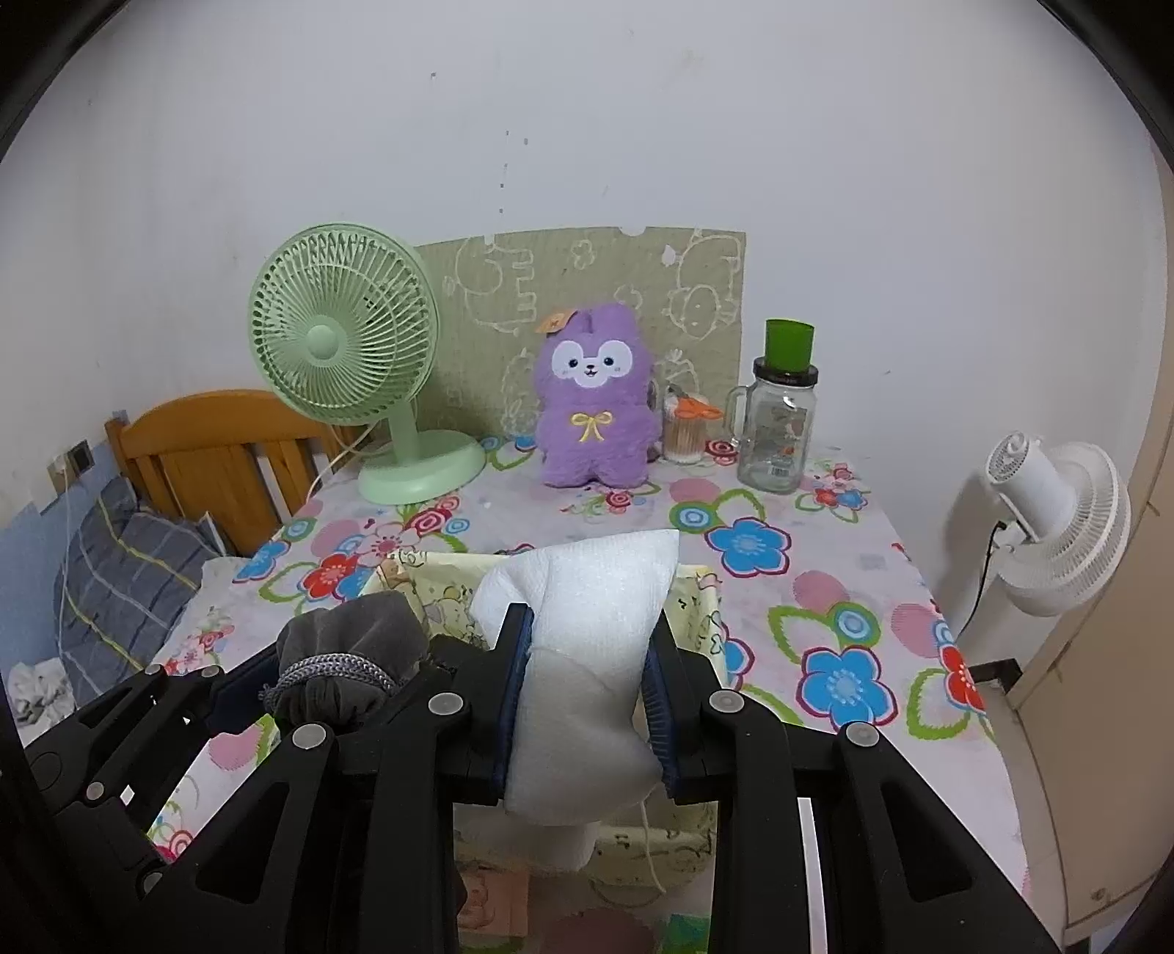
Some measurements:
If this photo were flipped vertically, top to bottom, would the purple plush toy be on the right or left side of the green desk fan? right
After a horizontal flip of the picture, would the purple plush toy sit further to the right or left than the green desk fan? left
